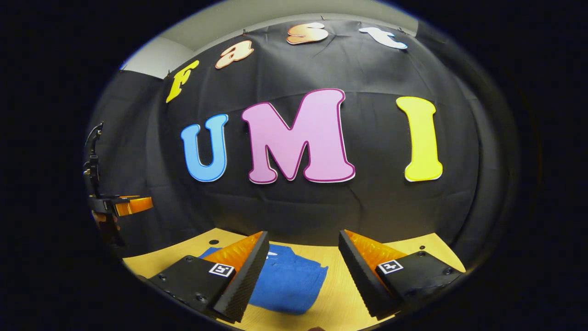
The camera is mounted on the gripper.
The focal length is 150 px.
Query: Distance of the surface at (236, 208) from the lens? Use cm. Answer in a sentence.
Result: The surface at (236, 208) has a depth from the camera of 58.8 cm.
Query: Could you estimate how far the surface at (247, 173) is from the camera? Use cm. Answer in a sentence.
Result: The photo places the surface at (247, 173) at a depth of 52.3 cm.
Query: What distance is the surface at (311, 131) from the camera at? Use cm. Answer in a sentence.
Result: The distance between the lens and the surface at (311, 131) is 41.7 cm.
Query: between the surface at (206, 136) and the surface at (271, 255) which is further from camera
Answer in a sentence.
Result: Between the surface at (206, 136) and the surface at (271, 255), the one lying at greater depth is the surface at (206, 136).
